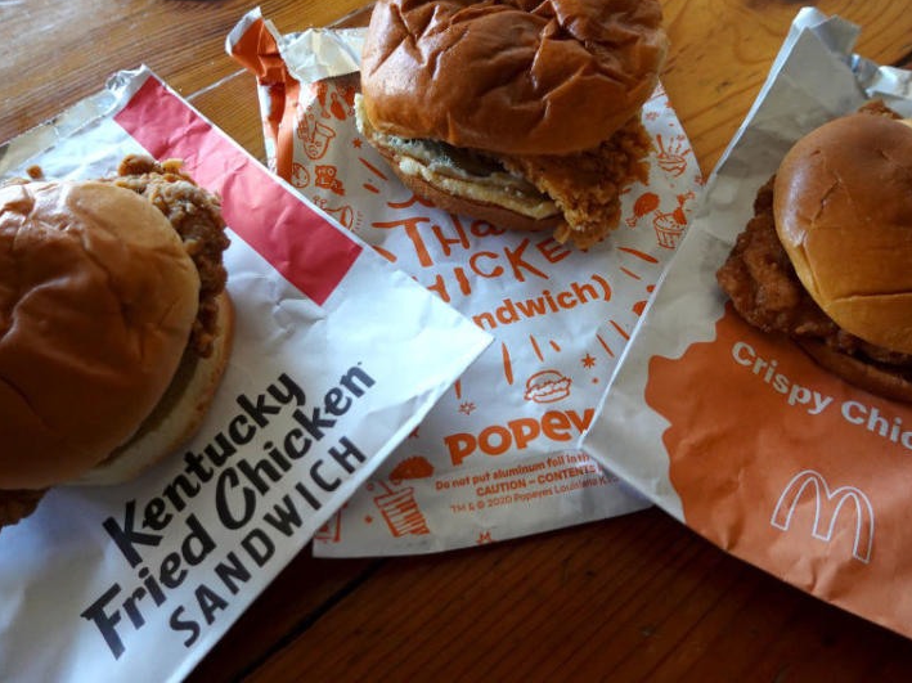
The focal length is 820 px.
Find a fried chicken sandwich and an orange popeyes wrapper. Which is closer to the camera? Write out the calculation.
Fried chicken sandwich: pixel (40, 346), depth ≈ 21.6 cm
Orange popeyes wrapper: pixel (493, 284), depth ≈ 30.4 cm
Comparison: 21.6 < 30.4
Answer: fried chicken sandwich
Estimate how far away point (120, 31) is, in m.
0.372
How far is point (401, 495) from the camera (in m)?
0.259
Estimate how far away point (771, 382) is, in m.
0.272
